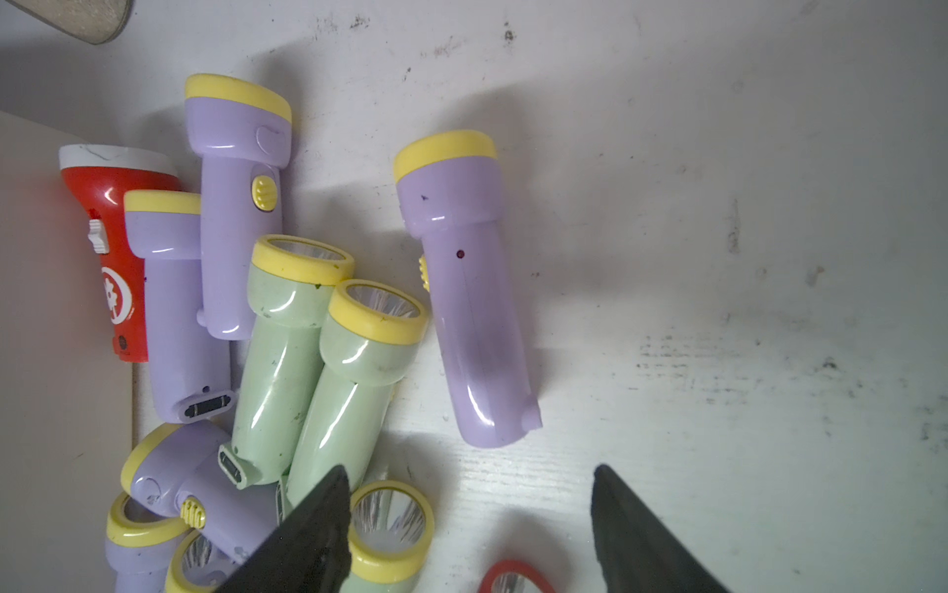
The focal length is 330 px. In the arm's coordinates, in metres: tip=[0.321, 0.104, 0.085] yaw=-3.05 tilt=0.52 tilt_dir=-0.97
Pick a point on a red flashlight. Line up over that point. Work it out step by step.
Red flashlight: pixel (100, 169)
Going straight down, the gripper lands at: (500, 425)
Gap right in the picture ≈ -0.217 m
Gap up in the picture ≈ 0.109 m
Picture right, in the arm's axes = (cos(yaw), sin(yaw)) = (cos(-3.05), sin(-3.05)) = (-0.996, -0.091)
Picture up, in the arm's axes = (-sin(yaw), cos(yaw)) = (0.091, -0.996)
Move = gap right * picture right + gap up * picture up = -0.217 * (-0.996, -0.091) + 0.109 * (0.091, -0.996) = (0.226, -0.089) m
Goal = tip + move = (0.321, 0.104) + (0.226, -0.089) = (0.547, 0.015) m
Distance to move = sqrt(0.226^2 + (-0.089)^2) = 0.243 m
Lined up already (within 0.02 m)? 0.243 >= 0.02, so no
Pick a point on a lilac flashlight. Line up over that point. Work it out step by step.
Lilac flashlight: pixel (449, 184)
Going straight down, the gripper lands at: (500, 425)
Gap right in the picture ≈ -0.018 m
Gap up in the picture ≈ 0.089 m
Picture right, in the arm's axes = (cos(yaw), sin(yaw)) = (cos(-3.05), sin(-3.05)) = (-0.996, -0.091)
Picture up, in the arm's axes = (-sin(yaw), cos(yaw)) = (0.091, -0.996)
Move = gap right * picture right + gap up * picture up = -0.018 * (-0.996, -0.091) + 0.089 * (0.091, -0.996) = (0.026, -0.087) m
Goal = tip + move = (0.321, 0.104) + (0.026, -0.087) = (0.347, 0.017) m
Distance to move = sqrt(0.026^2 + (-0.087)^2) = 0.091 m
Lined up already (within 0.02 m)? 0.091 >= 0.02, so no
